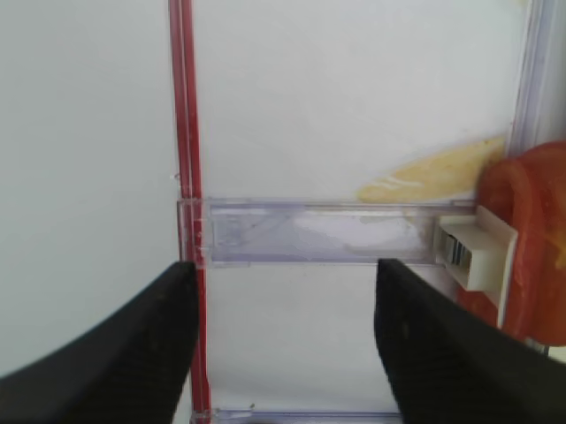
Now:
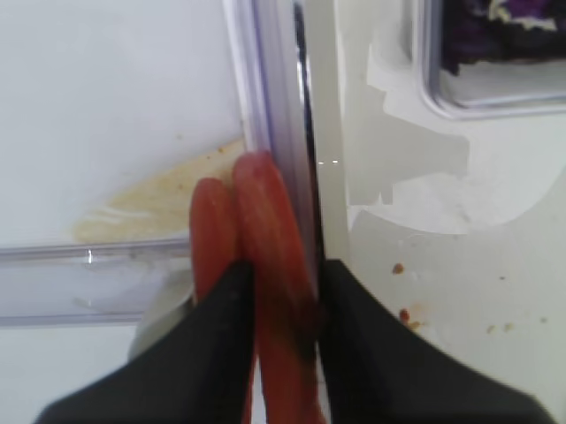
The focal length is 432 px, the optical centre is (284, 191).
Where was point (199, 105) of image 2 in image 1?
[481, 110]
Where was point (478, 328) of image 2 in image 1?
out of view
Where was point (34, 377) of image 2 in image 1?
[284, 308]
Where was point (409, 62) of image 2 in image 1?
out of view
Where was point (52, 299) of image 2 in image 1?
[324, 243]
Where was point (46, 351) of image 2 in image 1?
[303, 286]
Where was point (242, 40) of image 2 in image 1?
[523, 70]
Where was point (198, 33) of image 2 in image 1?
[496, 63]
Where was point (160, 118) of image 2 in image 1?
[451, 116]
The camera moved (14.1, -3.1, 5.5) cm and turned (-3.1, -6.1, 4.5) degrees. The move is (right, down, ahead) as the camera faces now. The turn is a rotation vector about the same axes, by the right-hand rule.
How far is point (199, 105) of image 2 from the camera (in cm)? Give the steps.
In image 1: (481, 110)
Lens distortion: small
With the camera's turn undone = (481, 110) rotated by (3.1, 6.1, -4.5) degrees = (534, 62)
Disparity in x = 534 - 199 = 335 px
Pixels from centre = 534 - 284 = 250 px
Depth = (focal length * move right - pixels from centre * move ahead) / disparity = (432 * 14.1 - 250 * 5.5) / 335 = (6091.2 - 1375) / 335 = 4716.2 / 335 = 14.1 cm
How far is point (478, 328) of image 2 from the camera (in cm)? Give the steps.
In image 1: out of view, so can't triangulate
Depth ≈ 16.1 cm
